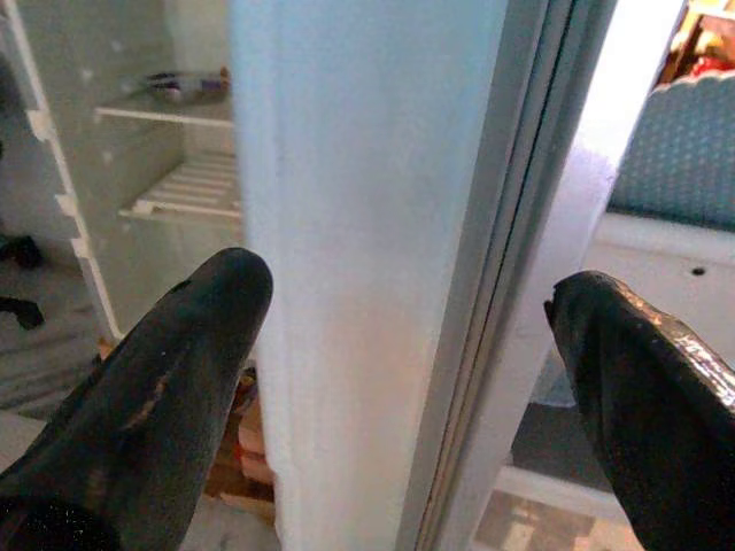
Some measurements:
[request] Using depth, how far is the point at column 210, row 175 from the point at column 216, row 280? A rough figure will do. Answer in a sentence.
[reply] I get 85 cm.
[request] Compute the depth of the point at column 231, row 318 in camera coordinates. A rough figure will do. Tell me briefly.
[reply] 8 cm from the camera.
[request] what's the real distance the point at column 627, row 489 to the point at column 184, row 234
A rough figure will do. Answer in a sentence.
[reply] I'd say 89 cm.
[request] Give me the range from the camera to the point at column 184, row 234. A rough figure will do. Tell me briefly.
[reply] Depth: 87 cm.
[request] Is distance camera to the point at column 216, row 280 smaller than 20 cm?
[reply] Yes.
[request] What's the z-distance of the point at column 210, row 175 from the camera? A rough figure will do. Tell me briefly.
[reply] Around 87 cm.
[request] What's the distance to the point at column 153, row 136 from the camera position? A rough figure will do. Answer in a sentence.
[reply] I'd estimate 86 cm.
